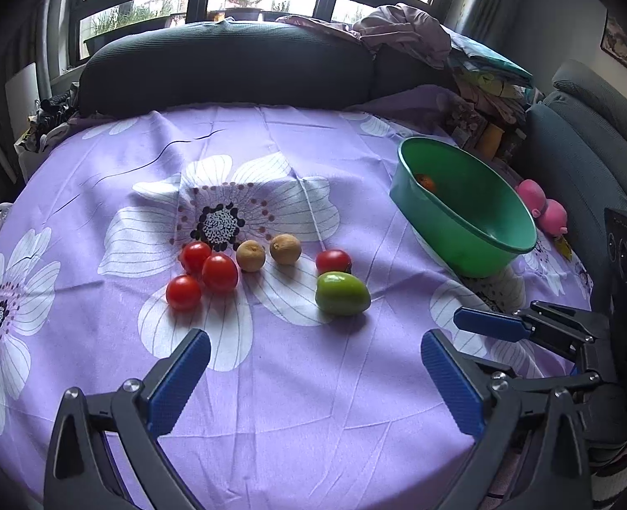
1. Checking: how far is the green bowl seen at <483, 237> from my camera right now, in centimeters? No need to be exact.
18 centimeters
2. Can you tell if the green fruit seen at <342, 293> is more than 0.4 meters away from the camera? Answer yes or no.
no
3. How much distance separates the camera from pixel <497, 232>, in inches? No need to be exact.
11 inches
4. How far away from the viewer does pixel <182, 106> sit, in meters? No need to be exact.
0.42 meters
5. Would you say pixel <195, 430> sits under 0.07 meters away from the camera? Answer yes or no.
no
